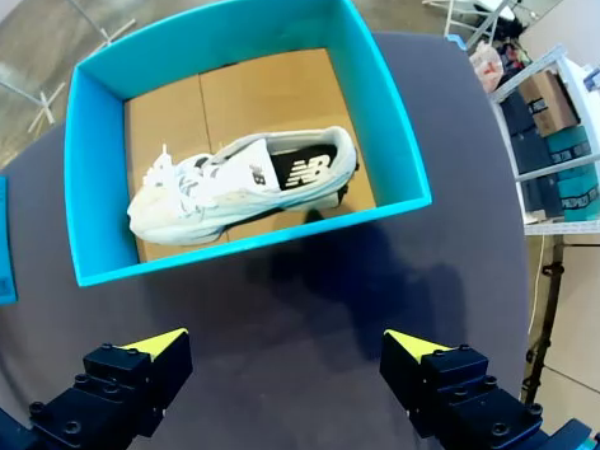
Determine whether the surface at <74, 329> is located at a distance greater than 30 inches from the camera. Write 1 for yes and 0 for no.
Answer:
0
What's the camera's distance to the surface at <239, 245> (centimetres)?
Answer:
21.9 centimetres
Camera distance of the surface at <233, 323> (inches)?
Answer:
13.8 inches
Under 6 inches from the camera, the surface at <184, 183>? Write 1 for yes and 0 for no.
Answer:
0
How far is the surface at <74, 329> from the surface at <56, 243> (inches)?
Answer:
6.5 inches
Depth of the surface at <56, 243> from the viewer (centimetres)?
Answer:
34.0 centimetres
